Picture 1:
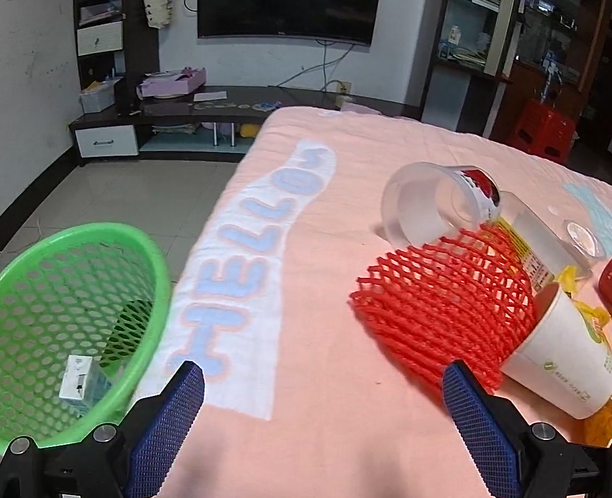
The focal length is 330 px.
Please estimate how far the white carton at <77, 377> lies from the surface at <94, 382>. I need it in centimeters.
As the crow flies, the white carton at <77, 377> to the surface at <94, 382> is 2.3 cm.

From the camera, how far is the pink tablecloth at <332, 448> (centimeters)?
From where the picture was taken, the pink tablecloth at <332, 448> is about 16.2 cm away.

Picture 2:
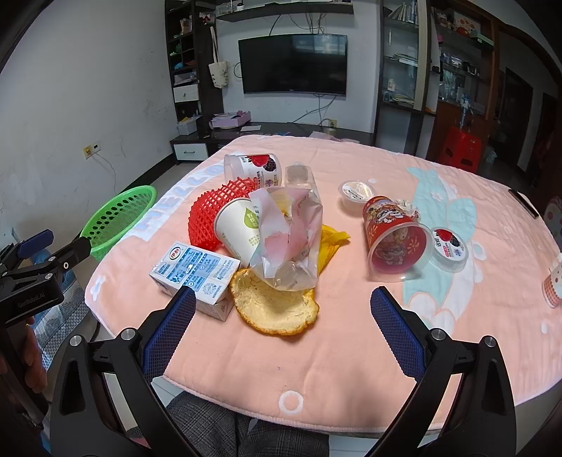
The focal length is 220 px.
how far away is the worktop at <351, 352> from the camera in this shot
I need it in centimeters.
Measured from the camera, the worktop at <351, 352> is 19.3 cm away.

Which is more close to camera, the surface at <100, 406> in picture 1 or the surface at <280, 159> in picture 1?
Of the surface at <100, 406> in picture 1 and the surface at <280, 159> in picture 1, the one in front from the camera's view is the surface at <100, 406> in picture 1.

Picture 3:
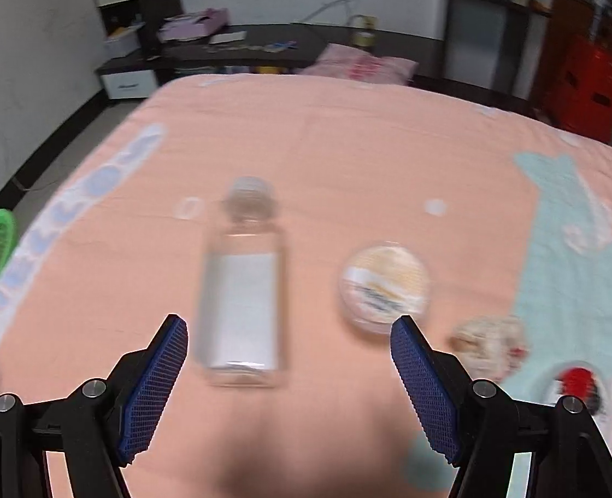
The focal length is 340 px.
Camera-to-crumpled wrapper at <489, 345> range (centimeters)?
The depth at the crumpled wrapper at <489, 345> is 17.8 cm.

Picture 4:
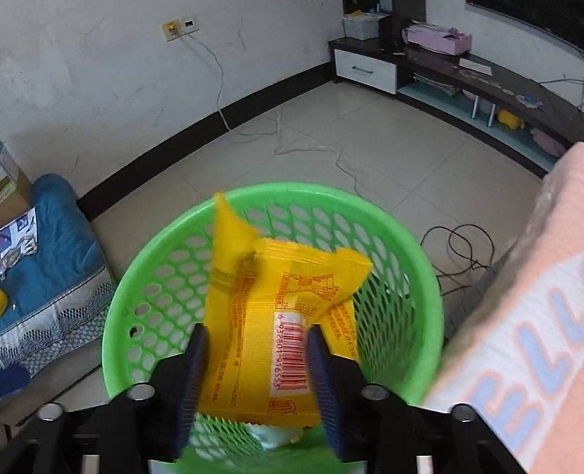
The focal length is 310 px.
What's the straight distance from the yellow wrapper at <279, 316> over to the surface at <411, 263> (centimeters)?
From the yellow wrapper at <279, 316> to the surface at <411, 263> it is 14.1 cm.

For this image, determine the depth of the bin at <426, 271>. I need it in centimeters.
The z-distance from the camera to the bin at <426, 271> is 21.2 cm.

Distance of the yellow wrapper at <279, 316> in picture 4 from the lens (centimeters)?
From the lens, the yellow wrapper at <279, 316> in picture 4 is about 11.9 cm away.

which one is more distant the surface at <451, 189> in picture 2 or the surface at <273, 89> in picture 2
Comparing the surface at <451, 189> in picture 2 with the surface at <273, 89> in picture 2, the object at greater depth is the surface at <273, 89> in picture 2.

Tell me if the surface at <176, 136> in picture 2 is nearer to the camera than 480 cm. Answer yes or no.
yes

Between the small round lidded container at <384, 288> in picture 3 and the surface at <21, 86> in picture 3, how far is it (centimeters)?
The vector from the surface at <21, 86> in picture 3 to the small round lidded container at <384, 288> in picture 3 has a length of 200.3 cm.

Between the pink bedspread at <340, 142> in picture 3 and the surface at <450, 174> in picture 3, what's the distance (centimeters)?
The pink bedspread at <340, 142> in picture 3 and the surface at <450, 174> in picture 3 sit about 12.8 cm from each other.

